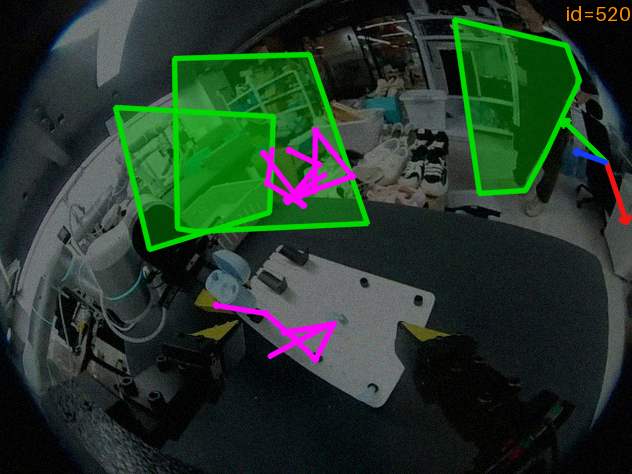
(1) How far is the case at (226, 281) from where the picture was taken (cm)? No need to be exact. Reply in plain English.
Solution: The distance from the camera to the case at (226, 281) is 16 cm.
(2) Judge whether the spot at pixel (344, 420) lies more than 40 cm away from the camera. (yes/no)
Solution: No.
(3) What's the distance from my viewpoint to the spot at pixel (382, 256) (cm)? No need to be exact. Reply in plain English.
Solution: From the viewpoint of this photo, the spot at pixel (382, 256) is 32 cm away.
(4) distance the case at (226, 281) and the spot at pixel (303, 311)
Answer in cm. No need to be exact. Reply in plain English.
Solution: The 3D distance between the case at (226, 281) and the spot at pixel (303, 311) comes to 15 cm.
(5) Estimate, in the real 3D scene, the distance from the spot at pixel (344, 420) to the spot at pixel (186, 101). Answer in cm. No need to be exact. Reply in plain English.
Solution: A straight line from the spot at pixel (344, 420) to the spot at pixel (186, 101) would be 568 cm long.
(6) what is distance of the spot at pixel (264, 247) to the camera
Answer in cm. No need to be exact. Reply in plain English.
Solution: From where the picture was taken, the spot at pixel (264, 247) is about 44 cm away.
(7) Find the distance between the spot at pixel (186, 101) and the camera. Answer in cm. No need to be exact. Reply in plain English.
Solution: The spot at pixel (186, 101) sits 319 cm from the camera.
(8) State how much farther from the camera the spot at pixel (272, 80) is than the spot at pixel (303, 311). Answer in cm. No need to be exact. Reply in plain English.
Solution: The range offset of the spot at pixel (272, 80) beyond the spot at pixel (303, 311) is 242 cm.
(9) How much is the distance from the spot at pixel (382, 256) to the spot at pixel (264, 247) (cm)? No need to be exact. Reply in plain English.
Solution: Straight-line distance, the spot at pixel (382, 256) to the spot at pixel (264, 247): 25 cm.
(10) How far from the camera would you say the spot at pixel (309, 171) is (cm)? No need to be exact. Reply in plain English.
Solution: The depth at the spot at pixel (309, 171) is 108 cm.
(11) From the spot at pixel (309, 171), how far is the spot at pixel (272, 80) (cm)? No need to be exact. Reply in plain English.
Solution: The spot at pixel (309, 171) and the spot at pixel (272, 80) are 311 cm apart.
